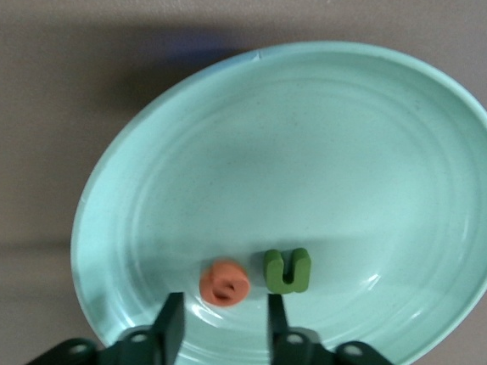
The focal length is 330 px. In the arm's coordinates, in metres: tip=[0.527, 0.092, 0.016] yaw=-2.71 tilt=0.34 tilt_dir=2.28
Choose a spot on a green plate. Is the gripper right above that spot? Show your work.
Green plate: at (417, 141)
Spot straight below the gripper: (226, 302)
Error right in the image ≈ 0.088 m
Error up in the image ≈ 0.082 m
Image right, in the arm's axes = (cos(yaw), sin(yaw)) = (cos(-2.71), sin(-2.71)) = (-0.908, -0.418)
Image up, in the arm's axes = (-sin(yaw), cos(yaw)) = (0.418, -0.908)
Move = error right * image right + error up * image up = 0.088 * (-0.908, -0.418) + 0.082 * (0.418, -0.908) = (-0.046, -0.111) m
New position = tip + move = (0.527, 0.092) + (-0.046, -0.111) = (0.481, -0.019) m
Length of the move = sqrt((-0.046)^2 + (-0.111)^2) = 0.120 m
Lined up (within 0.02 m)? 0.120 >= 0.02, so no
